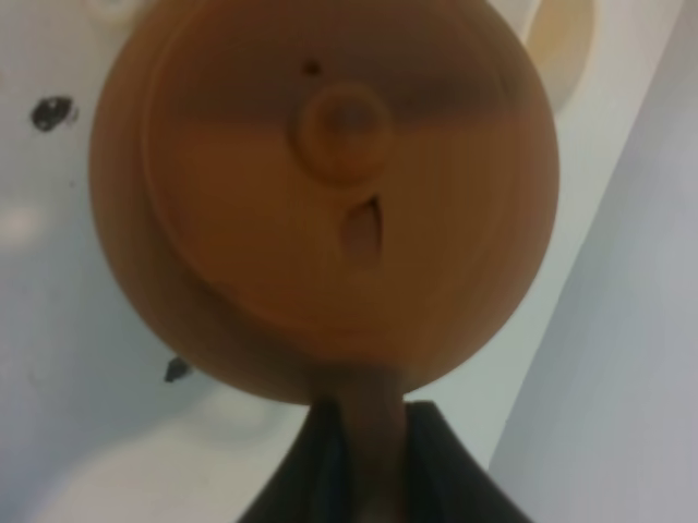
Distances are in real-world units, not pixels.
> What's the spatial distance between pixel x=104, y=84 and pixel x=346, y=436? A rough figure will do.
104 mm
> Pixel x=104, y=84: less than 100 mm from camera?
no
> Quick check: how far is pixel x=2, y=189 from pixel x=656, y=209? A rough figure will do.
400 mm
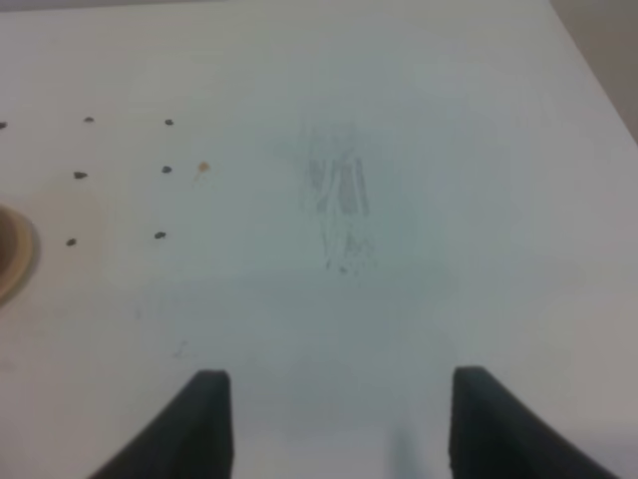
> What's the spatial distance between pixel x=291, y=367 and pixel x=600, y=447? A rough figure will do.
191 mm
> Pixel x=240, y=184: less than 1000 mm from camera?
yes
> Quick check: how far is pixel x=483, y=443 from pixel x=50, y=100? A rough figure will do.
563 mm
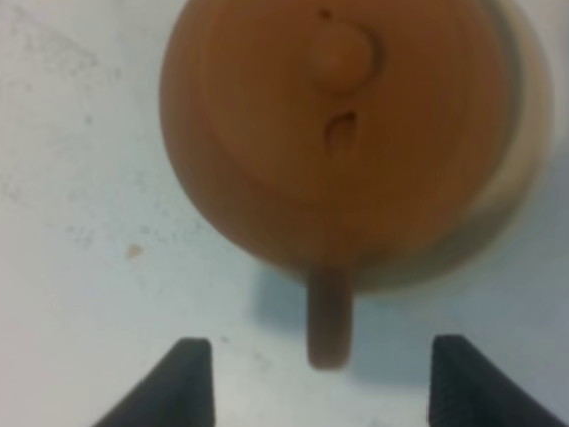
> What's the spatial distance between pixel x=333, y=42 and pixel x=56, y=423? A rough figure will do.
163 mm
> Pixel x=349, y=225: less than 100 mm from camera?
no
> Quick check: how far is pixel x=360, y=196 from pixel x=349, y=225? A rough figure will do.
8 mm
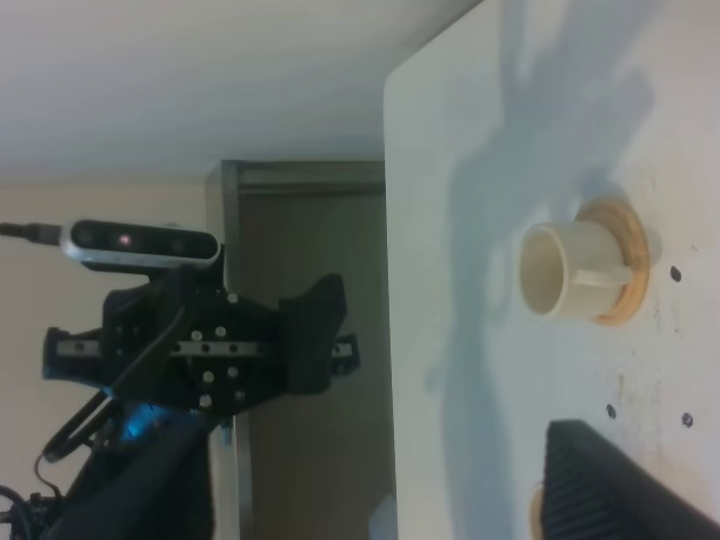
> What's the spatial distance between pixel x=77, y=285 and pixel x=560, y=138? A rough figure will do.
819 mm
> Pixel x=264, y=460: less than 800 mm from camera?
no
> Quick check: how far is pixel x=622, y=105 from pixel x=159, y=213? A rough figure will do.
868 mm
